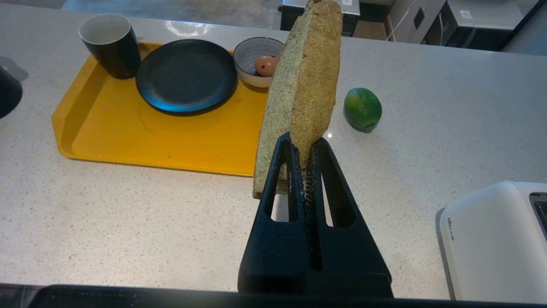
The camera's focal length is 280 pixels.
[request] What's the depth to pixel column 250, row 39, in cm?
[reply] It's roughly 55.9 cm from the lens.
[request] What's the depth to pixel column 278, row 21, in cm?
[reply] It's roughly 201.9 cm from the lens.
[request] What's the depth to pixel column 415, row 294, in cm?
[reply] It's roughly 39.9 cm from the lens.
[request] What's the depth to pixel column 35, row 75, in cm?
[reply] It's roughly 56.1 cm from the lens.
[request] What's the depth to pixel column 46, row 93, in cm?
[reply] It's roughly 54.1 cm from the lens.
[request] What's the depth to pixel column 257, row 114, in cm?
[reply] It's roughly 54.3 cm from the lens.
